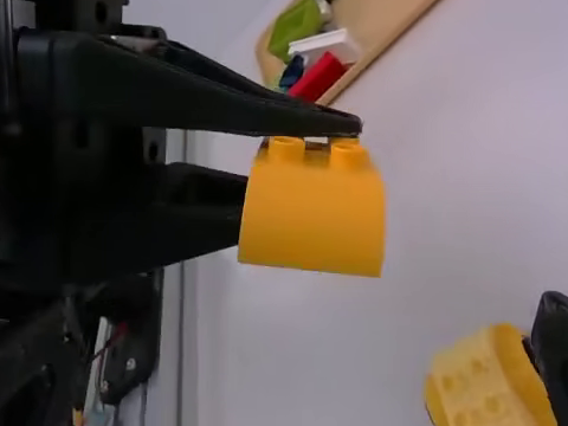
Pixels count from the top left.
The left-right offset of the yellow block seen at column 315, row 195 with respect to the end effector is 2 mm right.
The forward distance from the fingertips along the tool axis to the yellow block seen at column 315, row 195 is 24 mm.
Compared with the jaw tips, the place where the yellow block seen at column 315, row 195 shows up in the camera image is higher.
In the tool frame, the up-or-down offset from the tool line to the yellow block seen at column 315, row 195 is 15 mm up.
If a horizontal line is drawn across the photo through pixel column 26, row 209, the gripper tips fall below it.
